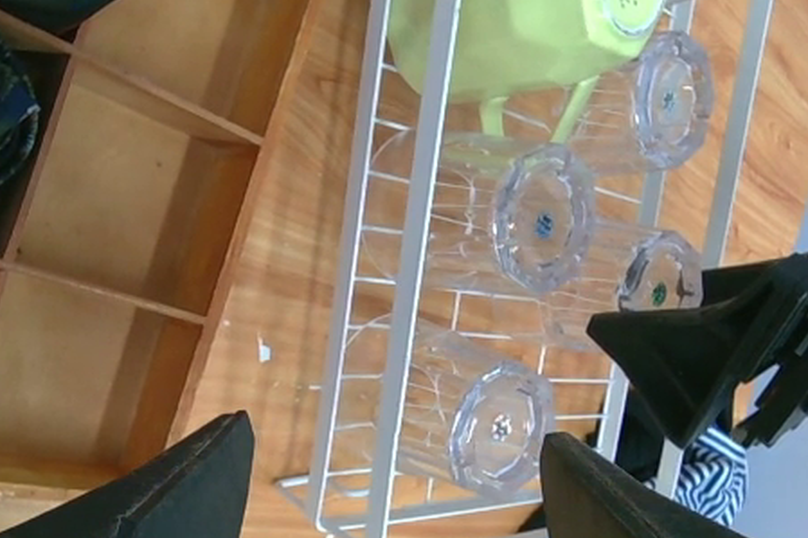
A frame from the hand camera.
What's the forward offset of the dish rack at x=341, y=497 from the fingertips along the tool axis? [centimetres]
Around 13 centimetres forward.
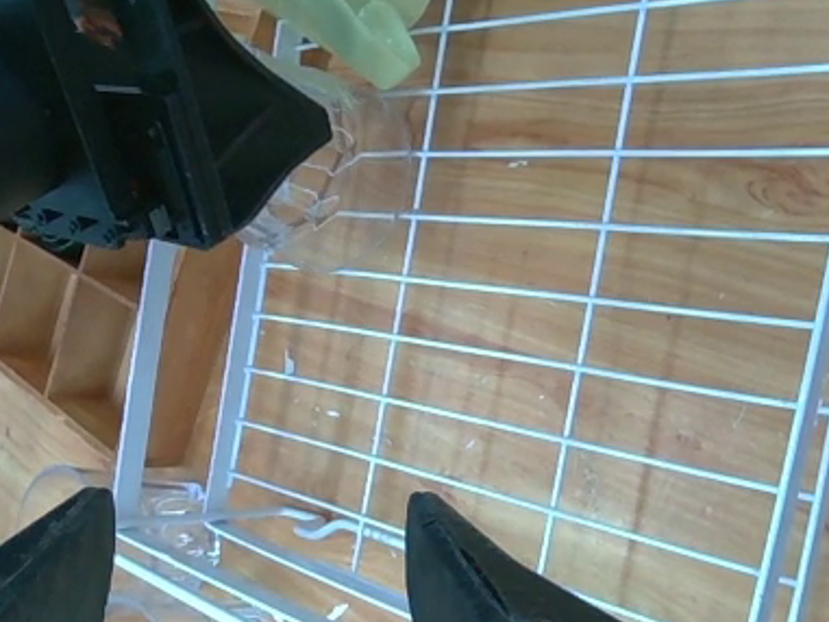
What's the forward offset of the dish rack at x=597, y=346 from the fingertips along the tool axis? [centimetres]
Around 16 centimetres forward.
